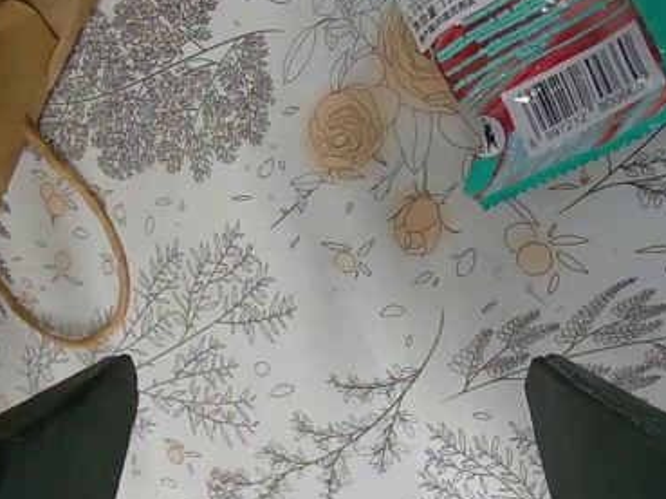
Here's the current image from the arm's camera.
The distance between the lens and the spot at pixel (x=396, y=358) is 9 inches.
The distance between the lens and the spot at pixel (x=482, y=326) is 9 inches.
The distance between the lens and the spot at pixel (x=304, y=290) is 10 inches.
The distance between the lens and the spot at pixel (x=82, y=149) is 12 inches.
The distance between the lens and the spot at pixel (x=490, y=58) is 7 inches.
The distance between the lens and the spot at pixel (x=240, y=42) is 10 inches.
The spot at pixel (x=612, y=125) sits 7 inches from the camera.
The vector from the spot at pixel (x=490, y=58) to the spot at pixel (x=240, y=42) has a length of 4 inches.
